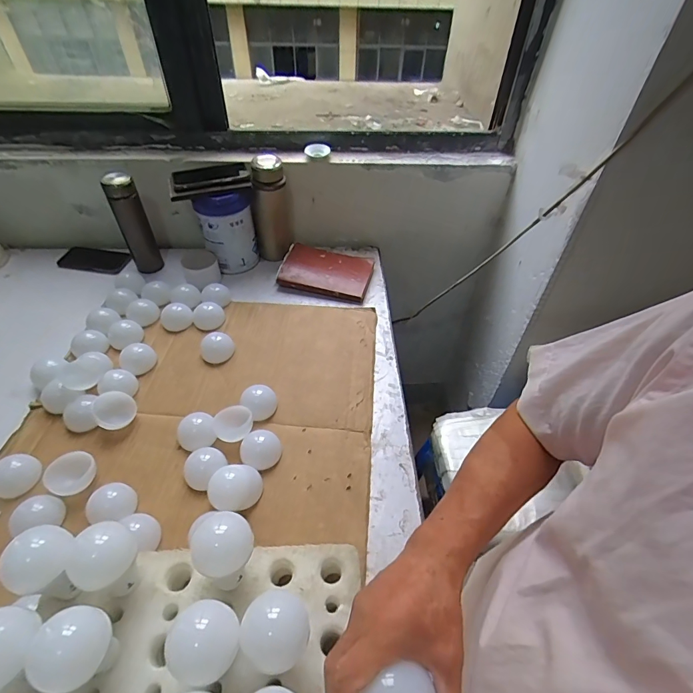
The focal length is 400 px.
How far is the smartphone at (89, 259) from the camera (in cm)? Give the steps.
Edge pixels: (61, 256), (127, 264)
Real span across the line of sight ≈ 16.4 cm
Apparent span = sqrt((127 - 61)^2 + (264 - 256)^2) = 66 px
Depth = focal length * real span / apparent span = 400 * 16.4 / 66 = 99.4 cm
